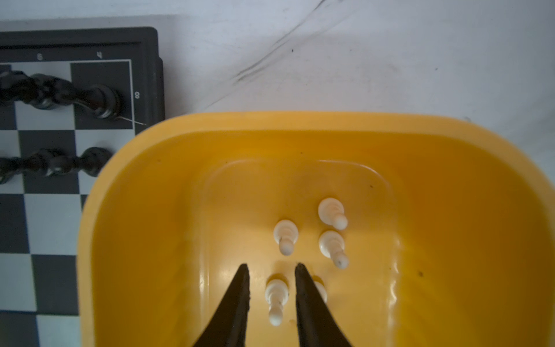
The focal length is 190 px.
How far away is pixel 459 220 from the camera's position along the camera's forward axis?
8.7 centimetres

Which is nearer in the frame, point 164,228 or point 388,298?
point 164,228

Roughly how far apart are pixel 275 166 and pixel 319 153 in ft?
0.09

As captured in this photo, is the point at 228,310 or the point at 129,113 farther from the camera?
the point at 129,113

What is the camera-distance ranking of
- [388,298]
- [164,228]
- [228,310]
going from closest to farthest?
[228,310], [164,228], [388,298]

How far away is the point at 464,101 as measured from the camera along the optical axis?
0.12 metres

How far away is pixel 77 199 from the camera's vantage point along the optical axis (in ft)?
0.38

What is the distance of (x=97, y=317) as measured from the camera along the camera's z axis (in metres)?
0.07

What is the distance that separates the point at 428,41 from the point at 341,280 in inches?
5.89

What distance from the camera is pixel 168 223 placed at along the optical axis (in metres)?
0.11

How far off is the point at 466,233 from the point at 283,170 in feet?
0.30

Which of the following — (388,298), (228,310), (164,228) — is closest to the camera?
(228,310)

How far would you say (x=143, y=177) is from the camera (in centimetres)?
7.7

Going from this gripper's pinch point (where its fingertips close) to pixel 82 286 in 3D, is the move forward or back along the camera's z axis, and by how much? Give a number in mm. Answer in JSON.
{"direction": "back", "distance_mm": 26}

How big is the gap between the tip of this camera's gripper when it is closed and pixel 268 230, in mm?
34

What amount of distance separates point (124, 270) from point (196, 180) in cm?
5.3

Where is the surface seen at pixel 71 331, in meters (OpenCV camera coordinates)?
(-0.126, 0.100, 0.123)

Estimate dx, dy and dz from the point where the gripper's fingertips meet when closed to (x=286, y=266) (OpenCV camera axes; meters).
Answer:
(0.012, 0.013, 0.034)

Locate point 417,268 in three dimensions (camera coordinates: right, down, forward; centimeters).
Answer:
(8.6, 5.7, 11.3)

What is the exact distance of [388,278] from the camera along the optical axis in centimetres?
12.6

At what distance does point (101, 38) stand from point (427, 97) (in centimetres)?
19.2

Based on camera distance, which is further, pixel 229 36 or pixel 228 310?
pixel 229 36

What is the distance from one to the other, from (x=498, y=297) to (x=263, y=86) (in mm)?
141

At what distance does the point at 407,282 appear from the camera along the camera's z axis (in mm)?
119

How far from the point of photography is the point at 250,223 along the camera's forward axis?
0.13 meters

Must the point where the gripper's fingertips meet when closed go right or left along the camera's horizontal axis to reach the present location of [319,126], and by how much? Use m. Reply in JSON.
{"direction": "right", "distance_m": 0.016}

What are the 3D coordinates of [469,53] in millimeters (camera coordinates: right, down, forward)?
(120, -62, 116)
